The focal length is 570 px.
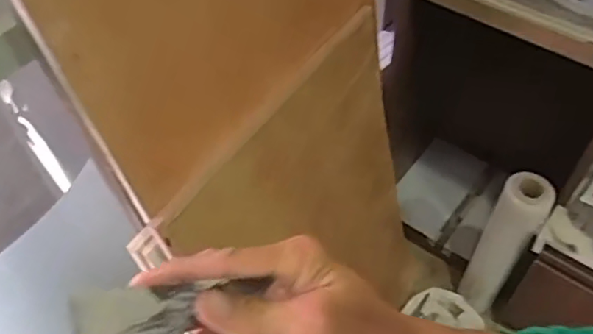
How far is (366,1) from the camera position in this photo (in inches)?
40.97

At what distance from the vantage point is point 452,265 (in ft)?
5.088

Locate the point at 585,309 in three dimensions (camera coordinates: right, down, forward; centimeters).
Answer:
(66.7, 32.9, 132.0)

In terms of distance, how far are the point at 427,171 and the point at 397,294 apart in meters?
0.341

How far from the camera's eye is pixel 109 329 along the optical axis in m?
1.363

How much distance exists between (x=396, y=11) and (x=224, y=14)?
0.587 m

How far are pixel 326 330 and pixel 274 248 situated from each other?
5.0cm

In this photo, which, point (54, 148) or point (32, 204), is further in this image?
point (54, 148)

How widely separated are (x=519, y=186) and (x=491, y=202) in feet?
1.483

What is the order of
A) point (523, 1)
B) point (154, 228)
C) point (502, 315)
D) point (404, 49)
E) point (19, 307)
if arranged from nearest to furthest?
point (154, 228)
point (523, 1)
point (19, 307)
point (502, 315)
point (404, 49)

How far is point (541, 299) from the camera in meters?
1.337

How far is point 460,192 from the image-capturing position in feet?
5.228

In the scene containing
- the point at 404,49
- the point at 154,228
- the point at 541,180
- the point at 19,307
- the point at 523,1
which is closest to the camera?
the point at 154,228

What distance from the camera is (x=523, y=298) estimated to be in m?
1.353

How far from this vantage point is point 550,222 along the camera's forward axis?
112.3 centimetres

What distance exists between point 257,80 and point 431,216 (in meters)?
0.765

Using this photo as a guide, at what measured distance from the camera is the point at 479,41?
1.538 m

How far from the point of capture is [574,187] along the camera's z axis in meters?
1.189

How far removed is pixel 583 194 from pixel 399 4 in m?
0.581

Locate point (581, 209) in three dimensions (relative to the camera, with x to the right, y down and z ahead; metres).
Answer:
(0.561, 0.083, 1.124)

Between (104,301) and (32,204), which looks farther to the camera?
(104,301)

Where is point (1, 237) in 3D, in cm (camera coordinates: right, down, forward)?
(-56.8, 13.5, 110.1)

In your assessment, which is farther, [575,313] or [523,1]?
[575,313]
